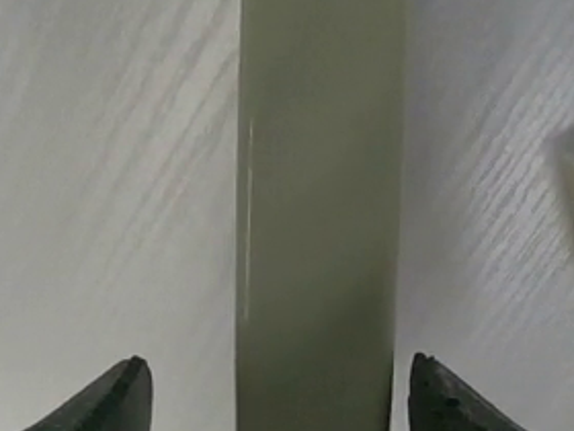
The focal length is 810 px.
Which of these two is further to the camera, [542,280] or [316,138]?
[542,280]

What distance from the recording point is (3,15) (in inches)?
6.91

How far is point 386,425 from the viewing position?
0.464ft

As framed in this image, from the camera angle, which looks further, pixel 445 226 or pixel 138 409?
pixel 445 226

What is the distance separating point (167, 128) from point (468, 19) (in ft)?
0.223

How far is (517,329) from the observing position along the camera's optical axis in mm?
184

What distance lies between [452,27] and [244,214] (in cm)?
6.3

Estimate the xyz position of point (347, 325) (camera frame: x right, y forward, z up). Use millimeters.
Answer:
(10, 137, -19)

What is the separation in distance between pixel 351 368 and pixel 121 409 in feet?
0.129

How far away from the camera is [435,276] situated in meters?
0.182

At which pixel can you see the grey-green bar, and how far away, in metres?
[320, 202], 0.135 metres

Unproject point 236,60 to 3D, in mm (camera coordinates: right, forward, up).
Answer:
(-11, 173, 33)

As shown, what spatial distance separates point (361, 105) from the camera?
0.133 metres

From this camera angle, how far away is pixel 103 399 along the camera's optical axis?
0.386ft

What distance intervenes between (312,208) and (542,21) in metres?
0.068

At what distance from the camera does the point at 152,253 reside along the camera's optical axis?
0.187 m

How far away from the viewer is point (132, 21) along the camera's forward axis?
0.173 m
